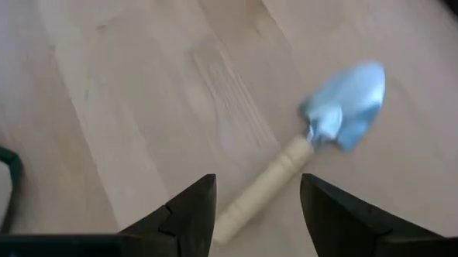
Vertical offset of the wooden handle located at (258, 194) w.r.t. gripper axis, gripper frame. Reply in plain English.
In the wrist view, the vertical jog that puts the tool tip in line with the wooden handle located at (258, 194) is 4.4 centimetres down.
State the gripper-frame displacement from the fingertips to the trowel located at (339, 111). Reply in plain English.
Getting the fingertips onto the trowel located at (339, 111) requires moving 6.7 centimetres to the right, 1.2 centimetres up and 8.4 centimetres forward.
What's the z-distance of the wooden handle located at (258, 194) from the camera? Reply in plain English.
The wooden handle located at (258, 194) is at a depth of 18.2 centimetres.
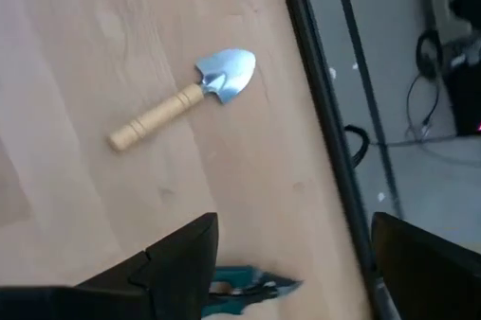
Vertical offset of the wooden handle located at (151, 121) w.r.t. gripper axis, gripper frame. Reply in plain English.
In the wrist view, the vertical jog that puts the tool tip in line with the wooden handle located at (151, 121) is 0.3 centimetres up.
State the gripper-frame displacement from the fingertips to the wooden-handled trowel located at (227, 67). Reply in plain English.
Getting the fingertips onto the wooden-handled trowel located at (227, 67) requires moving 4.9 centimetres to the left, 4.8 centimetres up and 23.8 centimetres forward.
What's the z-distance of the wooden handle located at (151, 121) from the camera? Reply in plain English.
The wooden handle located at (151, 121) is at a depth of 27.4 centimetres.
